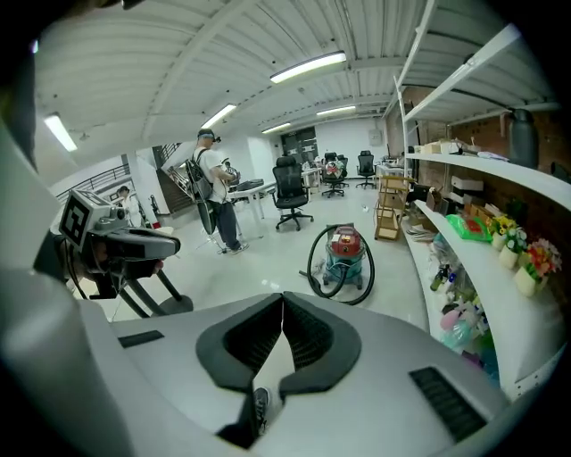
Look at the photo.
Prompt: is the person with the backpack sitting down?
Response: no, they're standing up.

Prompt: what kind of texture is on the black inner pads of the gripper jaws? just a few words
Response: ridged, with raised lines

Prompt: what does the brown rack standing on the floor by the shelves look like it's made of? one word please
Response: wood

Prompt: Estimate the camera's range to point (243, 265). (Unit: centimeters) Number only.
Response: 160

